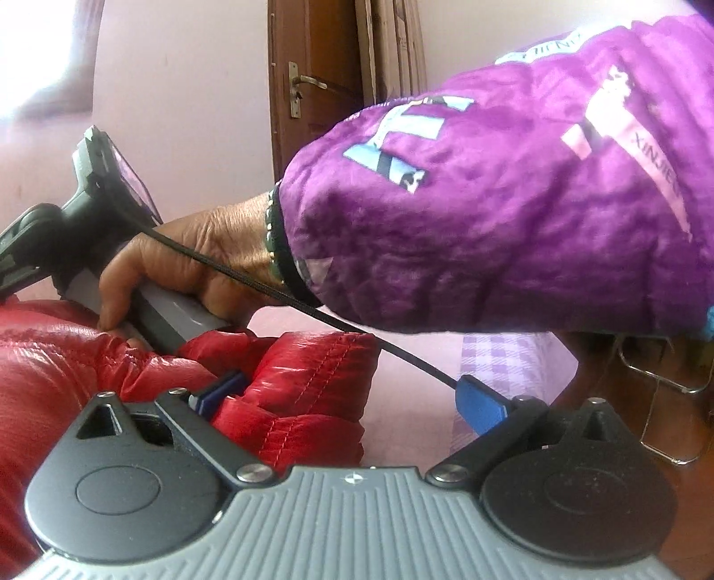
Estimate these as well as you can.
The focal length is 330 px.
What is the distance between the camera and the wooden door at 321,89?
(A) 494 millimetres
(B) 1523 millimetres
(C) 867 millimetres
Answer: C
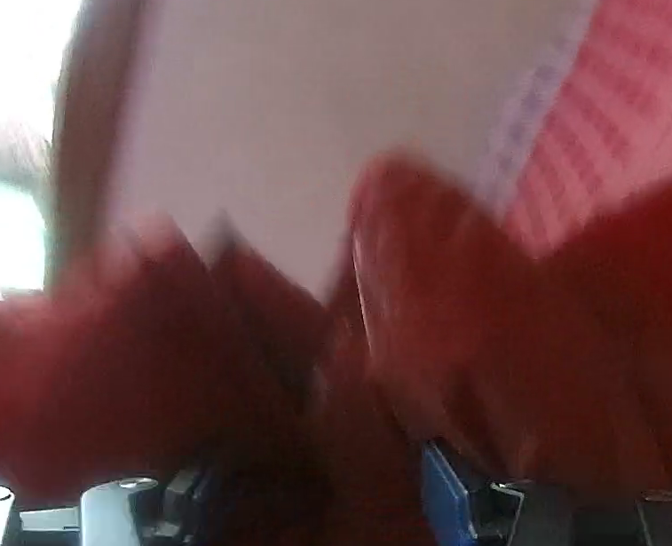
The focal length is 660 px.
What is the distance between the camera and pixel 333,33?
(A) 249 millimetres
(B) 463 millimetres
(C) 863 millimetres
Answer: B
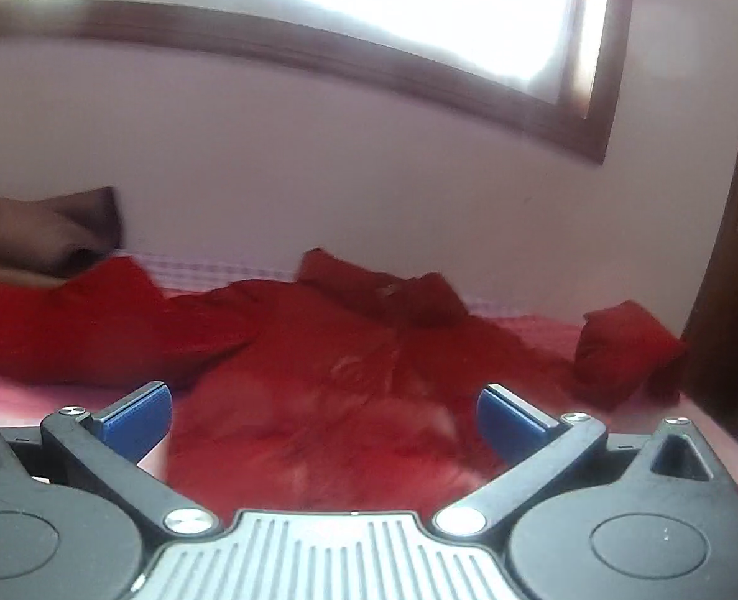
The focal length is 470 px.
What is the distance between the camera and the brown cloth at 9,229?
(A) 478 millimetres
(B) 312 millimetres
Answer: A
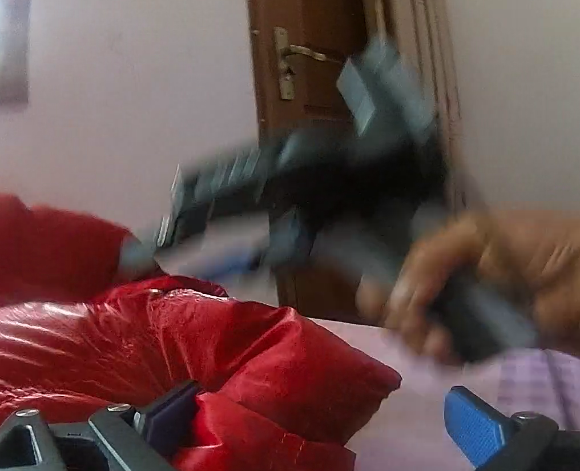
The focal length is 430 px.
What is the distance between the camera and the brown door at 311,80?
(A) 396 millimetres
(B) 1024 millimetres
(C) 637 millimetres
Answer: B
